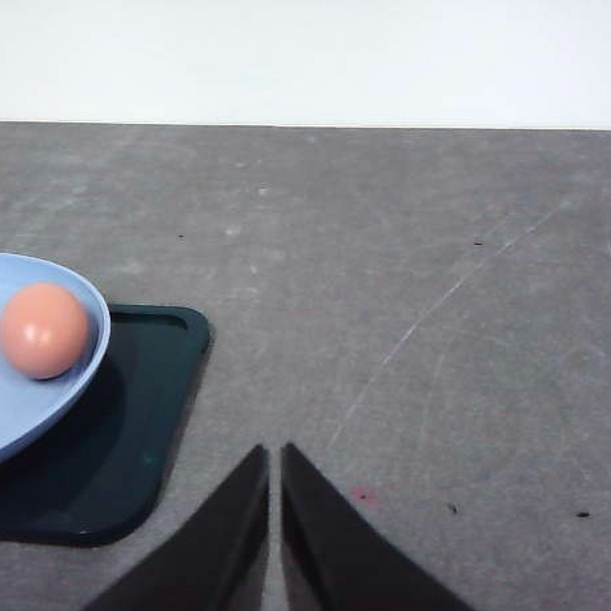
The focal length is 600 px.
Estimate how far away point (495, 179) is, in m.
0.56
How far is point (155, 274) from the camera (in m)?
0.42
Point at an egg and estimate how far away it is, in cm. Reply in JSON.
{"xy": [43, 326], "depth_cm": 29.3}
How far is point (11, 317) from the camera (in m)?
0.30
